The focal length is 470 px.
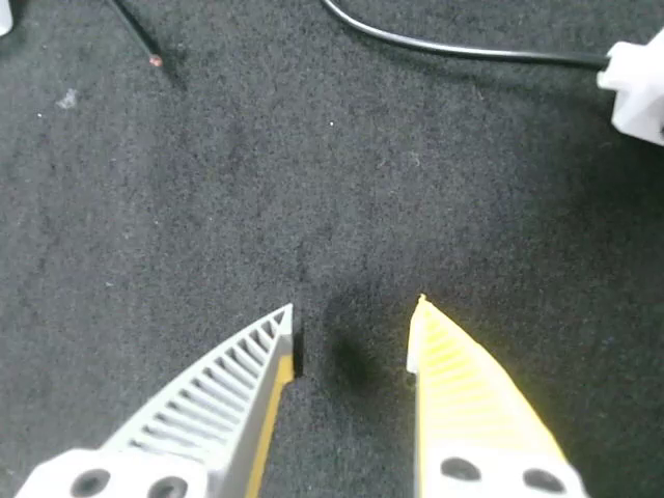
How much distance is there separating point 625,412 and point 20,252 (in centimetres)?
19.0

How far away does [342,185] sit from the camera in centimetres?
14.3

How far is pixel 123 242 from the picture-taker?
153 millimetres

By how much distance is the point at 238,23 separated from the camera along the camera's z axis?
15.5 cm

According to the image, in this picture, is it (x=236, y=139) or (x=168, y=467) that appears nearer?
(x=168, y=467)

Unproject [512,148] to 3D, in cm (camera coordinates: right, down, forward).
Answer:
(5.5, -2.7, 13.7)

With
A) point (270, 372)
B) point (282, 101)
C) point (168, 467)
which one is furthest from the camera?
point (282, 101)

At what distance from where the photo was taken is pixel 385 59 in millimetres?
145

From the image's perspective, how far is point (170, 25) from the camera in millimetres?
159

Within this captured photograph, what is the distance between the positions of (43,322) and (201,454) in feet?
0.347

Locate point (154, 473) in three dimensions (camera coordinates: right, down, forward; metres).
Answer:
(-0.025, 0.034, 0.070)

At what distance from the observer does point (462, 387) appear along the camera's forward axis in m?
0.093

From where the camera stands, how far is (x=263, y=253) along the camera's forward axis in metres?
0.145

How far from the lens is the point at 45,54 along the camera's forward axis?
6.51 inches

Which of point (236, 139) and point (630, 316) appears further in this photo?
point (236, 139)

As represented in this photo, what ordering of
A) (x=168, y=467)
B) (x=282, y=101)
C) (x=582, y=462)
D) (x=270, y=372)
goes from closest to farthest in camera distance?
(x=168, y=467), (x=270, y=372), (x=582, y=462), (x=282, y=101)

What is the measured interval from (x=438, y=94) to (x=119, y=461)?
0.405 ft

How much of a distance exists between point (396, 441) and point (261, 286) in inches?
2.34

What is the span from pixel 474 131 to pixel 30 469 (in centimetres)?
17.4

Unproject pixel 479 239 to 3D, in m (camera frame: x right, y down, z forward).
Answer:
(0.046, -0.001, 0.136)

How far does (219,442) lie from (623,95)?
13.2 centimetres

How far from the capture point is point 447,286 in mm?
136
